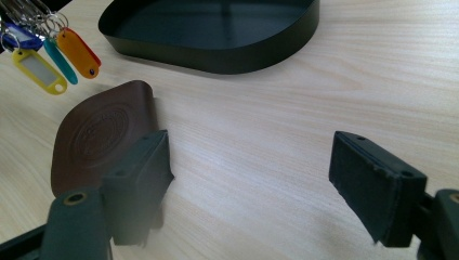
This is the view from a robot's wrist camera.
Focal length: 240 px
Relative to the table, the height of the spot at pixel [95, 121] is 28 millimetres.
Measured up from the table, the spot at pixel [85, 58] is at 44 millimetres.
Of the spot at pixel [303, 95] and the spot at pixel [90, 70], the spot at pixel [90, 70] is higher.
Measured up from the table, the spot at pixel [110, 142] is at 28 millimetres.
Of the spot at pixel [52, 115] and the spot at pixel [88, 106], the spot at pixel [52, 115] is lower.
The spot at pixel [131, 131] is 27 millimetres above the table.
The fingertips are 52 millimetres off the table.
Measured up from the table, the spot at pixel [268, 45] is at 23 millimetres.
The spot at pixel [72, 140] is 28 millimetres above the table.
